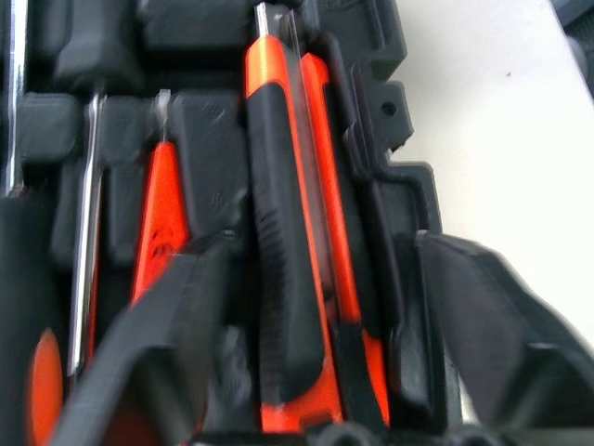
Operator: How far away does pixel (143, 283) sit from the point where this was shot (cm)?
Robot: 9.7
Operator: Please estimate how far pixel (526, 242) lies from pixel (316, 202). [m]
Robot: 0.086
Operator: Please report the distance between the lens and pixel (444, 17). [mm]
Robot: 157
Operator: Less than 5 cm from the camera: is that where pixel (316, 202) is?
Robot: Nope
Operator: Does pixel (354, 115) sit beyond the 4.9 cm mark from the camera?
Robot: Yep
